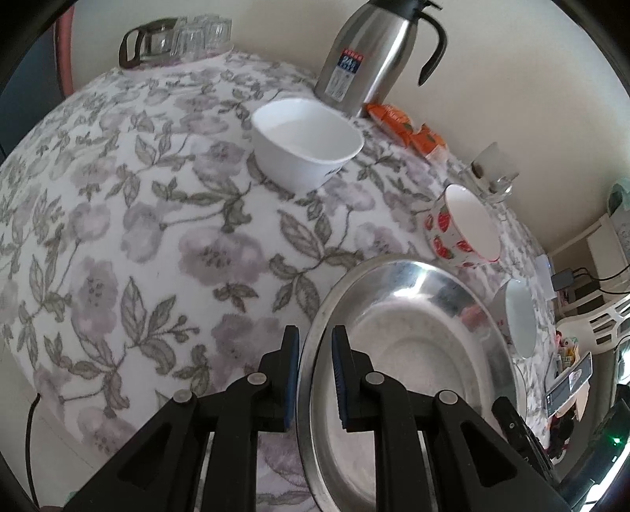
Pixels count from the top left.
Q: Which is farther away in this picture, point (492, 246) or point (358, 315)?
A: point (492, 246)
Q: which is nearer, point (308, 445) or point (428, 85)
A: point (308, 445)
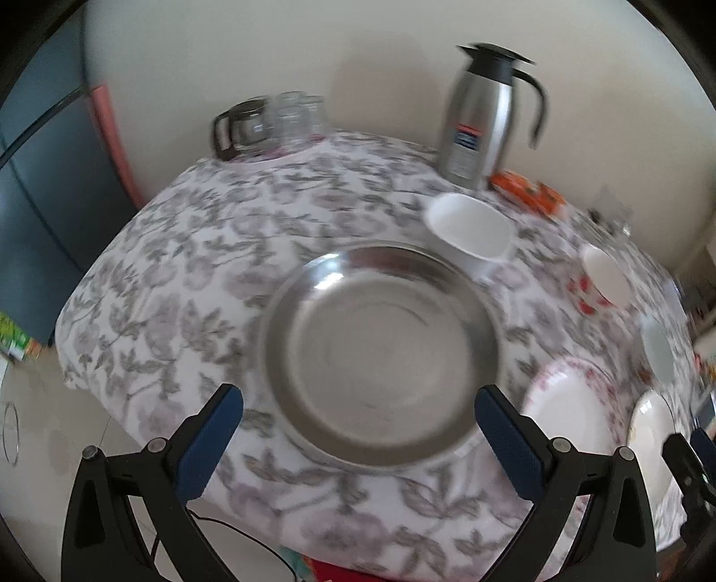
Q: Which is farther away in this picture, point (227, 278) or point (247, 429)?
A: point (227, 278)
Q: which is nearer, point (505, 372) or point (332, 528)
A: point (332, 528)
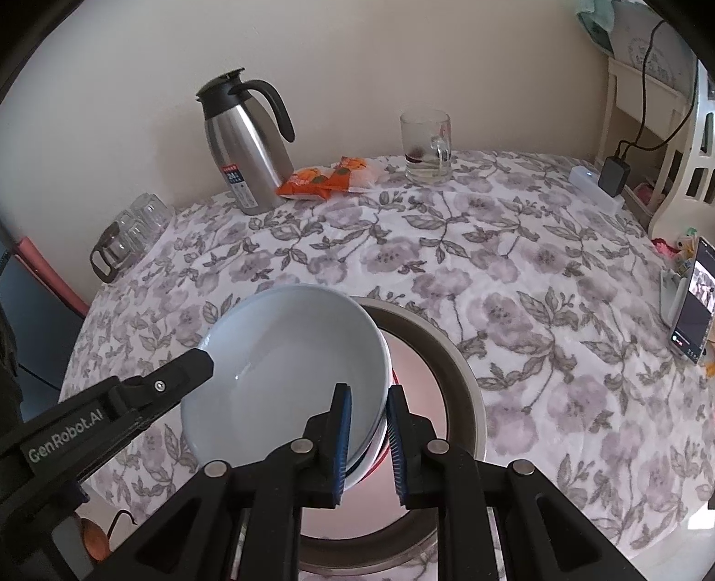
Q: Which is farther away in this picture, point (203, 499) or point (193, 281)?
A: point (193, 281)
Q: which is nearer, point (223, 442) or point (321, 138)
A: point (223, 442)
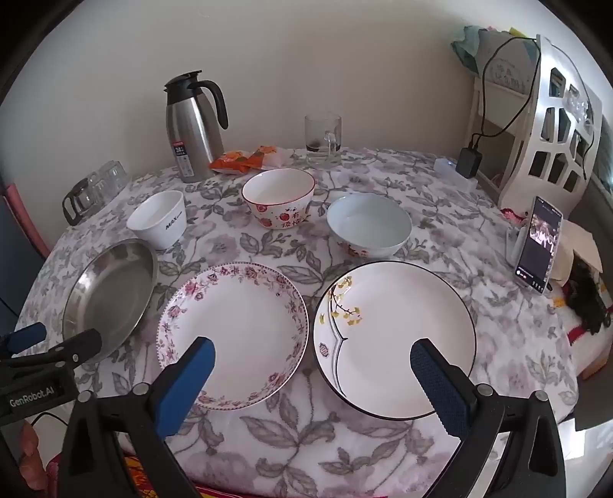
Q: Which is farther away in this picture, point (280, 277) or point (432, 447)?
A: point (280, 277)
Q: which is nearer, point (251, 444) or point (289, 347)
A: point (251, 444)
